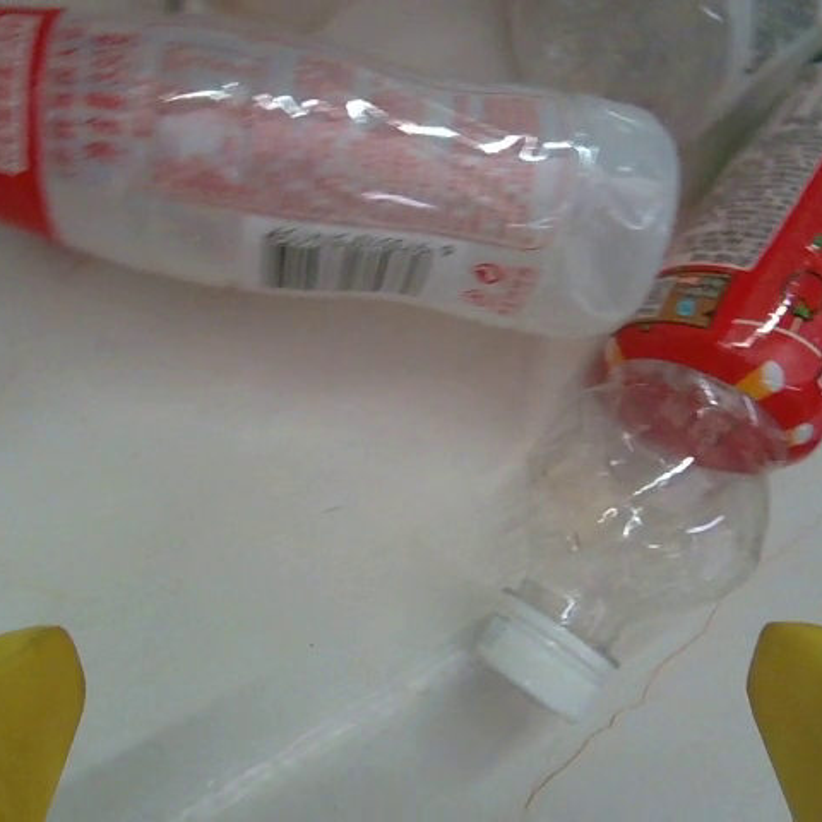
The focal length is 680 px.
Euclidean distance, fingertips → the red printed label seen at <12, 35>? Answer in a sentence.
The gap from the gripper tips to the red printed label seen at <12, 35> is around 130 mm.
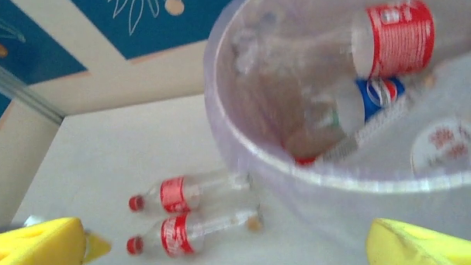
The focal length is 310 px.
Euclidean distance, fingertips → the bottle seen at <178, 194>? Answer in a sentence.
The gap from the gripper tips to the bottle seen at <178, 194> is around 431 mm.
